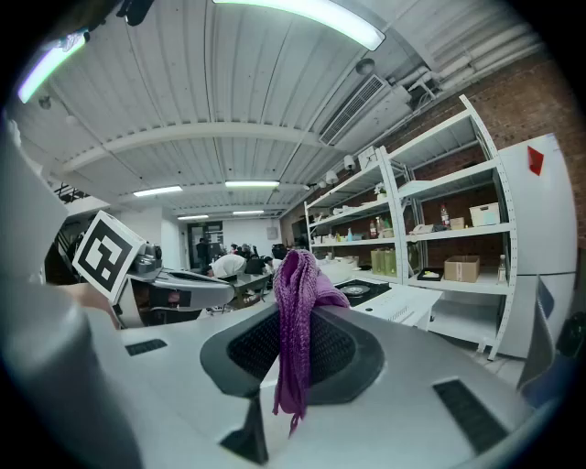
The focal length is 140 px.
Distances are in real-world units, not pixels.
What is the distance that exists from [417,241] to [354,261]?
37.19 inches

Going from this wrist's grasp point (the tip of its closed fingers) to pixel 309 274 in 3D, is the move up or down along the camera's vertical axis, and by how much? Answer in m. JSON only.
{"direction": "up", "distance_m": 0.024}

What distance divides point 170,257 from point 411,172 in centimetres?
655.9

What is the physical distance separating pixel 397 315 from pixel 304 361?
364 millimetres

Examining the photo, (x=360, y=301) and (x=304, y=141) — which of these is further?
(x=304, y=141)

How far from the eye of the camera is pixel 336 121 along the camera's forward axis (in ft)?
5.168

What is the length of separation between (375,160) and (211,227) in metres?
5.864

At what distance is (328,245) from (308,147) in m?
1.938

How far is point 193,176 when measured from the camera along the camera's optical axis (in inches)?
106.72

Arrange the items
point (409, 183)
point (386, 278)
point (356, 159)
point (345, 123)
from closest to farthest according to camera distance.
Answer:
point (409, 183)
point (386, 278)
point (345, 123)
point (356, 159)

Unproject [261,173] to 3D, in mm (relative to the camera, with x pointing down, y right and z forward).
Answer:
(-1522, -805, 3268)

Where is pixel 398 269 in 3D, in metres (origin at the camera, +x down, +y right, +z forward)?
(0.359, 1.064, 1.188)

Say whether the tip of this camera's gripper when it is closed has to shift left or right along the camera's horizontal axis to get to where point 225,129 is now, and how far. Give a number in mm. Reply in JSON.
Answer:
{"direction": "left", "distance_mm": 925}

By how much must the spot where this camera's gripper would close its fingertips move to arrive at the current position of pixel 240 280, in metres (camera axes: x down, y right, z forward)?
(0.603, -0.744, 1.730)

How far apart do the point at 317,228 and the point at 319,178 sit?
1587 millimetres

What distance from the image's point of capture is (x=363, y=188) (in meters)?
2.114

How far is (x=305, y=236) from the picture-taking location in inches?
144.30

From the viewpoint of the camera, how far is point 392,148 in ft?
5.396

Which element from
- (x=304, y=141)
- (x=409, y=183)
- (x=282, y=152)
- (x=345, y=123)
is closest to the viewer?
(x=409, y=183)

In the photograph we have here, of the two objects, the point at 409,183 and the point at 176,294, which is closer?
the point at 176,294

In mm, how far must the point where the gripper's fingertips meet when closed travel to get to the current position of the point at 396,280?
1593

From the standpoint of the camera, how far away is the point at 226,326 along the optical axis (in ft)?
0.203

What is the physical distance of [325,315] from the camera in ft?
0.254

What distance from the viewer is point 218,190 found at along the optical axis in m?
3.443

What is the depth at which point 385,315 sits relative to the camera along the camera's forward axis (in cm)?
30.5

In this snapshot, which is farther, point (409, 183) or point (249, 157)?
point (249, 157)

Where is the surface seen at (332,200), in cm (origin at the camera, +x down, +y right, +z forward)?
(-67.0, 76.8, 262.3)
